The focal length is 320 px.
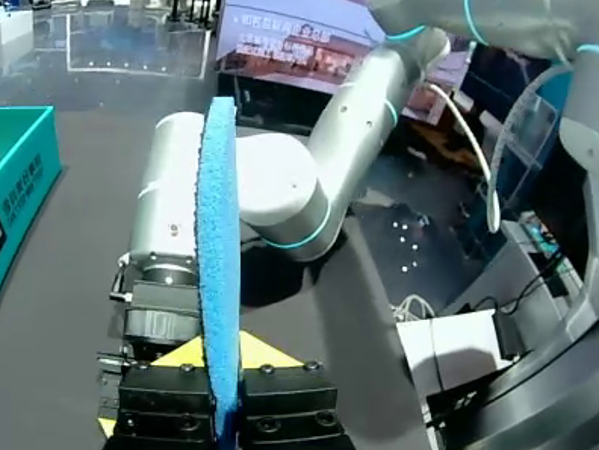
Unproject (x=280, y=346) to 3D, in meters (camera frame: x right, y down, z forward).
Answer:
(-0.021, 0.162, 0.409)

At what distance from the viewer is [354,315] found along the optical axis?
0.486m

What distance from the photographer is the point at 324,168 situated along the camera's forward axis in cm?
38.4

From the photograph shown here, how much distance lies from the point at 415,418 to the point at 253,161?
0.410 meters

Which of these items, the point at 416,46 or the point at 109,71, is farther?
the point at 109,71

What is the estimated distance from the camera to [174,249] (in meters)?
0.286

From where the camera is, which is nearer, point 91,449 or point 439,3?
point 91,449

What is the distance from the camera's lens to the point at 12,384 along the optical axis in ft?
0.745

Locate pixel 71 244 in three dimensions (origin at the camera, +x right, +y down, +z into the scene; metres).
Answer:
(-0.344, 0.033, 0.399)

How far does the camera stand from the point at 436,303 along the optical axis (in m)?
1.675

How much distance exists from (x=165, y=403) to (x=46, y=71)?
12.918 feet

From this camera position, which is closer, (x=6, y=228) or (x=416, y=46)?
(x=6, y=228)

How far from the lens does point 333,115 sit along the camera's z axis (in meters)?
0.401

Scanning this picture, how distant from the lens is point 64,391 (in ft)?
0.844

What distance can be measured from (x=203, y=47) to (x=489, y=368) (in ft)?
15.449

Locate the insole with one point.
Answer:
(218, 249)

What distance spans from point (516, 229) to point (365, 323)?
2.790ft

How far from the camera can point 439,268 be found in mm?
1901
